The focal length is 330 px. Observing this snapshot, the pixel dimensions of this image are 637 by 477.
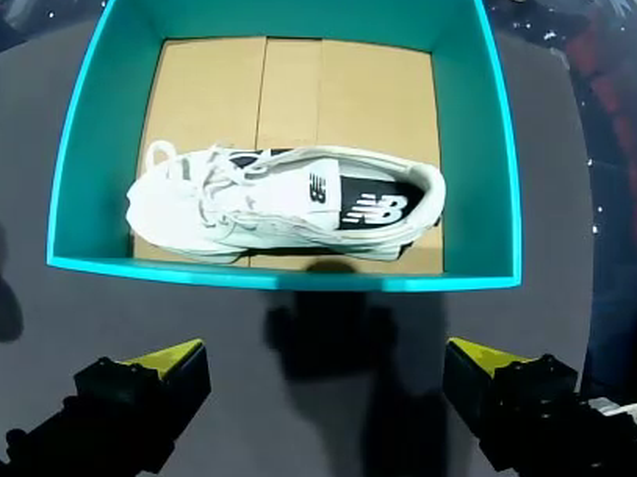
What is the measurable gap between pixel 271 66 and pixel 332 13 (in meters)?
0.097

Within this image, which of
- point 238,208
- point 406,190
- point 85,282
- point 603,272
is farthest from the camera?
point 603,272

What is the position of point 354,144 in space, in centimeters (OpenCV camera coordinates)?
(4.0, -10.4, 35.7)

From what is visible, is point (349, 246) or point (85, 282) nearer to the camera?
point (349, 246)

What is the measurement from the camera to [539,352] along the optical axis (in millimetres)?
357

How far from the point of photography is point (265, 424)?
1.089 feet

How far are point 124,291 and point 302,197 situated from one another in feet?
0.821

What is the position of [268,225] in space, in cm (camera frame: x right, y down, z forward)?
(-3.7, -0.9, 24.4)

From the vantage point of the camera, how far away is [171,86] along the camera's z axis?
348 mm

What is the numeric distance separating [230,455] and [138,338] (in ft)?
0.580

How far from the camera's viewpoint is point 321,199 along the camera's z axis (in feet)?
0.784

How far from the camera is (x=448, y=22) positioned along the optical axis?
300 mm

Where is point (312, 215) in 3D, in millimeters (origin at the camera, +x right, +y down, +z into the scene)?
(-5, -17, 241)

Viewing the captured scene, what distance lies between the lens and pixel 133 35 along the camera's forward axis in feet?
0.900

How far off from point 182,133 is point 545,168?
1.559ft

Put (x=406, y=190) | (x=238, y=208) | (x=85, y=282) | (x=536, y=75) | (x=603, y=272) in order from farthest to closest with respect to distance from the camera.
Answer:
1. (x=603, y=272)
2. (x=536, y=75)
3. (x=85, y=282)
4. (x=406, y=190)
5. (x=238, y=208)

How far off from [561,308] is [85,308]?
62.4 centimetres

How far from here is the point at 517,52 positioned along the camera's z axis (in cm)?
39.1

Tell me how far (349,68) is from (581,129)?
15.27 inches

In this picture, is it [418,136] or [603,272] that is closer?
[418,136]

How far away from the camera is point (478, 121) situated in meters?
0.270

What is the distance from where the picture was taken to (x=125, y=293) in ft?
1.099

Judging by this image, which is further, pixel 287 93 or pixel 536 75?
pixel 536 75
